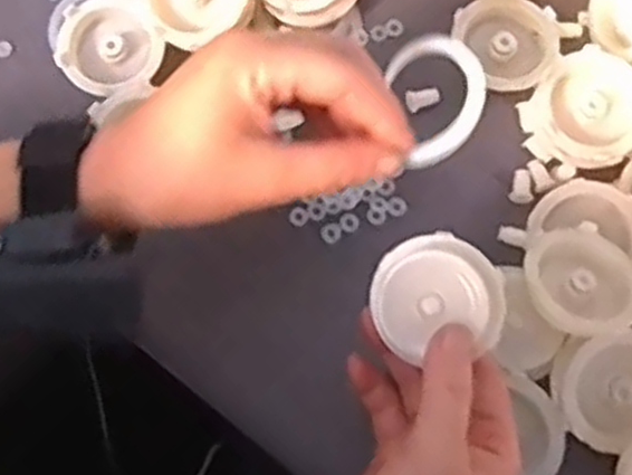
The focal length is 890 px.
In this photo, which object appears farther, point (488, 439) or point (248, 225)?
point (248, 225)

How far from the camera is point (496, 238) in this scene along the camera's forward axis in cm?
44.4

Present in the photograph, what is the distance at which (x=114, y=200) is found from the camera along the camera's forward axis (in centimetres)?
32.4

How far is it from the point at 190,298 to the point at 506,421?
16.1 cm

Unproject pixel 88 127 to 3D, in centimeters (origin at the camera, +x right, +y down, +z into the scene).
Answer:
(-8.7, -4.2, 33.2)

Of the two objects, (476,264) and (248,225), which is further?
(248,225)

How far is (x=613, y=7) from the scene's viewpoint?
0.465 m

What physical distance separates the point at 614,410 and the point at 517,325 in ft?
0.179

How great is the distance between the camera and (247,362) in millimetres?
437

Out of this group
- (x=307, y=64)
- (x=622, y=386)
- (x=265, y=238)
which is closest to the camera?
(x=307, y=64)

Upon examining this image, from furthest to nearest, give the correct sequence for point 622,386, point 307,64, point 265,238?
point 265,238
point 622,386
point 307,64

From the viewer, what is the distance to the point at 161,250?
0.433 metres

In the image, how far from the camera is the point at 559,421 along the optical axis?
41.1 cm

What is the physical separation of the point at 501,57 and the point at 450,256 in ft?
0.471

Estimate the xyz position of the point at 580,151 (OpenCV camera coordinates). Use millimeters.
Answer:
(129, -42, 436)

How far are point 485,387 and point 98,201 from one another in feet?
0.555

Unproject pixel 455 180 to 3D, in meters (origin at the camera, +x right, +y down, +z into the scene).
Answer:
(0.071, -0.030, 0.457)

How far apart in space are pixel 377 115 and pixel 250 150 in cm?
5.2

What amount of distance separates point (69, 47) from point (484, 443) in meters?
0.278

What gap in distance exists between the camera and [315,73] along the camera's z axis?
315 mm

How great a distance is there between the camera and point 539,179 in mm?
451

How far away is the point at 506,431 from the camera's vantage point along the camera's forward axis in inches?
14.09
